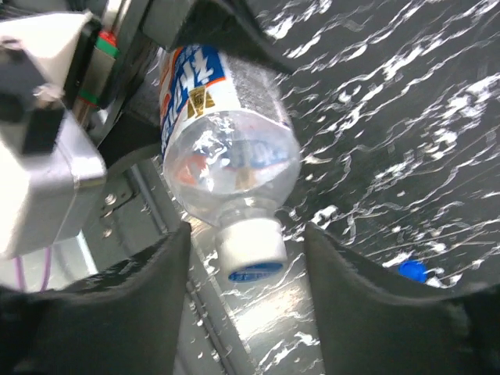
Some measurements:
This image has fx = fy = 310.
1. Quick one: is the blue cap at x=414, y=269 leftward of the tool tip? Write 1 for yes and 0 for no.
0
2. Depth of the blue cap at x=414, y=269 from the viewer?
39.1 cm
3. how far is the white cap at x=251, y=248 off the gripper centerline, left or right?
right by 0.1 cm
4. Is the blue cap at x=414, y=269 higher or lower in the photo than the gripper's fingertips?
lower
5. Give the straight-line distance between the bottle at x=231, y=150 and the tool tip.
4.3 cm
